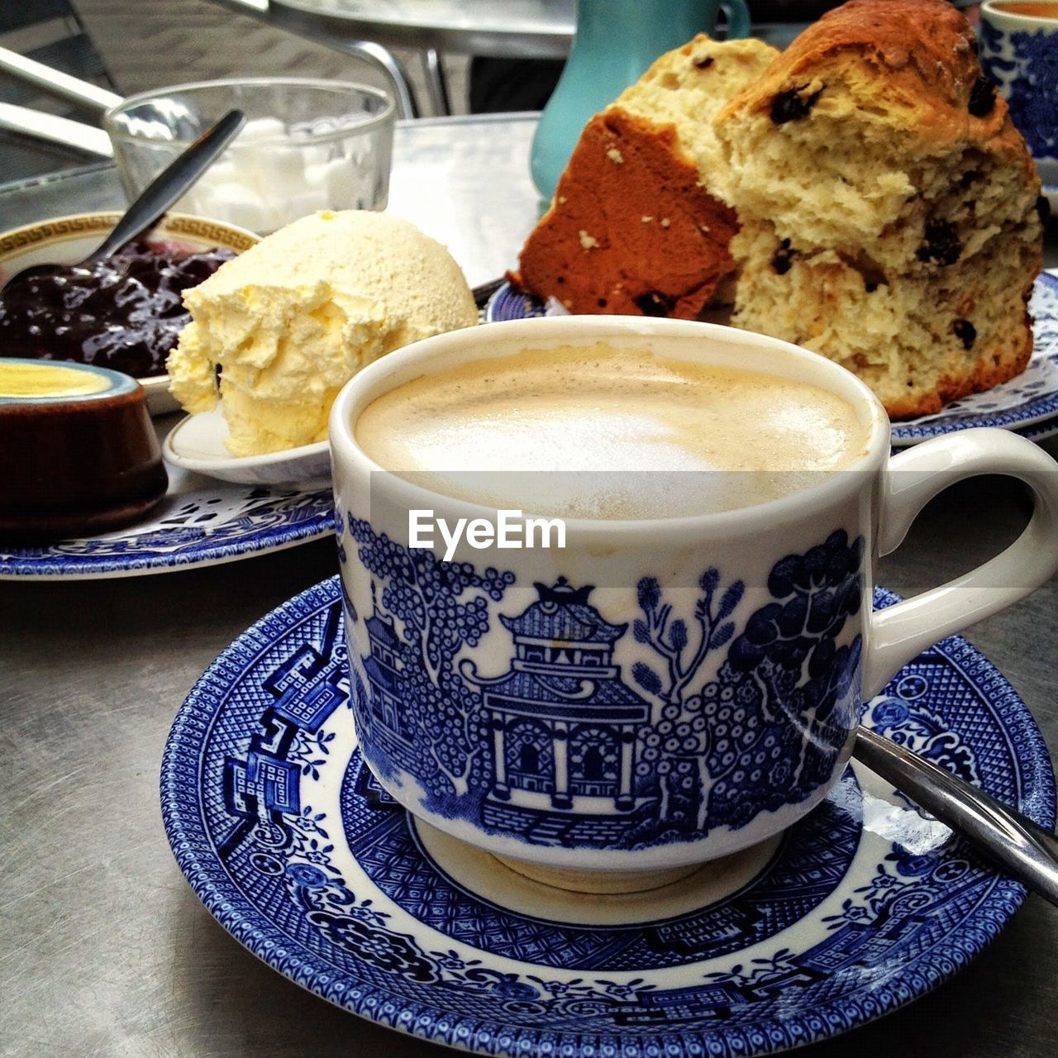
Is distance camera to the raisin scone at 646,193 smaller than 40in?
Yes
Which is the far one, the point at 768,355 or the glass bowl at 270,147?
glass bowl at 270,147
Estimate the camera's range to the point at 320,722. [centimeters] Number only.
32.1
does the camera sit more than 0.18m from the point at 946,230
Yes
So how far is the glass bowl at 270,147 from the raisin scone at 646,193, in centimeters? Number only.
12.3
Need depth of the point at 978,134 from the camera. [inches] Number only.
16.4
